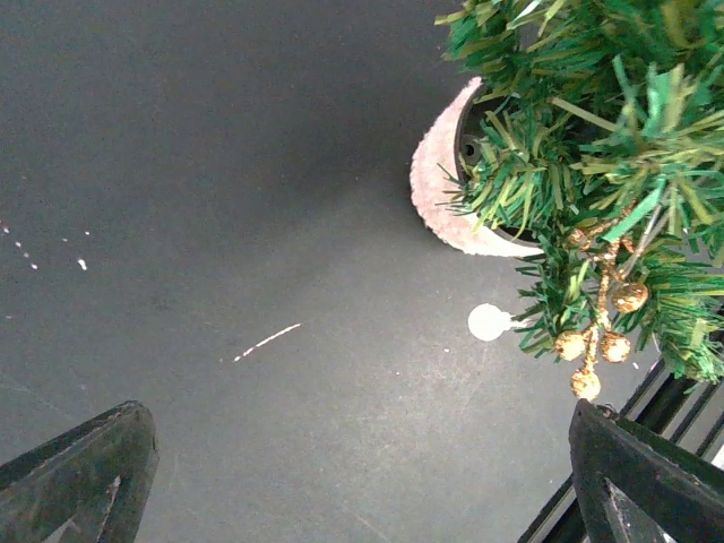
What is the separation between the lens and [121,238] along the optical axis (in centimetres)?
22.9

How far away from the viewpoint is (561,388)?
31.9 cm

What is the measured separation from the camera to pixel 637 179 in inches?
3.67

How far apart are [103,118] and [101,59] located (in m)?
0.031

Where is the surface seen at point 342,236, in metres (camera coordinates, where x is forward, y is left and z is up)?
(0.269, 0.013, 0.023)

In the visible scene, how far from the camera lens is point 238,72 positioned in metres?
0.253

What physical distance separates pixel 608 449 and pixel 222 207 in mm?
218

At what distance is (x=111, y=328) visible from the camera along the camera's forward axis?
0.739ft

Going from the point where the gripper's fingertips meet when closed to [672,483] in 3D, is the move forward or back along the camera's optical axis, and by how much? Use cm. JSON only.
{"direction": "back", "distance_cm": 3.1}

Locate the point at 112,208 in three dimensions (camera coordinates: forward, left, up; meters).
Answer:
(0.228, 0.130, 0.034)

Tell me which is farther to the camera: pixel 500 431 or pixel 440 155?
pixel 500 431

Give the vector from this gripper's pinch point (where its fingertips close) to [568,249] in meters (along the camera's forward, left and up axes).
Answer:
(0.042, -0.063, 0.041)

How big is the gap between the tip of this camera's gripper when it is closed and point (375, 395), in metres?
0.180

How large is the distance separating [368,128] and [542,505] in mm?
283

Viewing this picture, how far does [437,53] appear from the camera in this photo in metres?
0.298

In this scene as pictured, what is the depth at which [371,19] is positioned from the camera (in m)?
0.283

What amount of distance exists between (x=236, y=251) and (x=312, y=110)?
9.7 cm

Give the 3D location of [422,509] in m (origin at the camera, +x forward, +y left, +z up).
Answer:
(0.278, -0.037, -0.148)

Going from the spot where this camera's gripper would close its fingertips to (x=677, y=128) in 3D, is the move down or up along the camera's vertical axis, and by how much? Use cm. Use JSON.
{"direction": "up", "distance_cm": 6.2}

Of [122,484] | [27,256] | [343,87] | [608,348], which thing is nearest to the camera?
[122,484]

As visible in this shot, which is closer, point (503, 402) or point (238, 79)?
point (238, 79)

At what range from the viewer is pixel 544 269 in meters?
0.140

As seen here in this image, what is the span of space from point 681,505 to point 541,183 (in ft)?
0.316

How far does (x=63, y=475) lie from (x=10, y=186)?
0.679 feet

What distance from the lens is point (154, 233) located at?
0.234m

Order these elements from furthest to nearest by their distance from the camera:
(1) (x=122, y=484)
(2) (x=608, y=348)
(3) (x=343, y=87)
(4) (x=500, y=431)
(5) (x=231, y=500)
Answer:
(4) (x=500, y=431) > (3) (x=343, y=87) > (5) (x=231, y=500) > (2) (x=608, y=348) > (1) (x=122, y=484)

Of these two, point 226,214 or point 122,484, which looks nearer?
point 122,484
